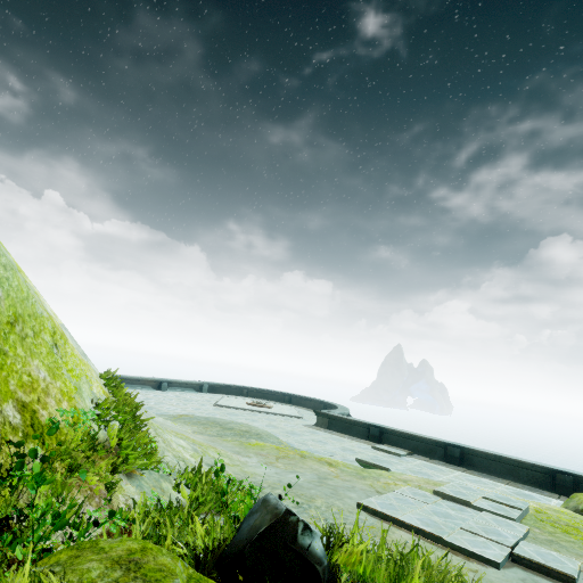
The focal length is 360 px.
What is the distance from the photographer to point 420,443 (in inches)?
656

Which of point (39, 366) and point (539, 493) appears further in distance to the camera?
point (539, 493)

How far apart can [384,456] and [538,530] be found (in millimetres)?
8103

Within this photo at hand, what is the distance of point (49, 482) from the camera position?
9.22ft

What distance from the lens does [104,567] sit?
1.80 meters

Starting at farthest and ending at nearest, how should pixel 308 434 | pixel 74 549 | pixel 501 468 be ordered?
pixel 308 434, pixel 501 468, pixel 74 549

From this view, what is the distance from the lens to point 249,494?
3612 millimetres

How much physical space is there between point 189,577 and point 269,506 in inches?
26.6

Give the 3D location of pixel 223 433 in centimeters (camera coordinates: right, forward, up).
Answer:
(-234, 1199, -490)

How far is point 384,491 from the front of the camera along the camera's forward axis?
826cm

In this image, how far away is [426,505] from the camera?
7468 mm

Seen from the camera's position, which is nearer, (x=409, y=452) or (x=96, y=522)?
(x=96, y=522)

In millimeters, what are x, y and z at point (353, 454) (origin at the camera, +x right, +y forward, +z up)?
(2457, 14379, -6640)

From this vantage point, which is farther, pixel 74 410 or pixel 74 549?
pixel 74 410

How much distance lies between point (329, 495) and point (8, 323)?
6498 mm

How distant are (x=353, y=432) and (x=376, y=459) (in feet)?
15.4

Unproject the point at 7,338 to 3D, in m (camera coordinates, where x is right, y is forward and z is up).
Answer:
(-3.44, 4.15, -0.59)

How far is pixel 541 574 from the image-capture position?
5.49m

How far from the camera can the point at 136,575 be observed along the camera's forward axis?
1.75 m

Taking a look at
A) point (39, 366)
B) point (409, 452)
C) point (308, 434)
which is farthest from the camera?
point (308, 434)

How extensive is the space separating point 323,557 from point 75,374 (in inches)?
174

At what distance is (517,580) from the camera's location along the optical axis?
5180 mm

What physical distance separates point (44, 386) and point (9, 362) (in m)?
0.51
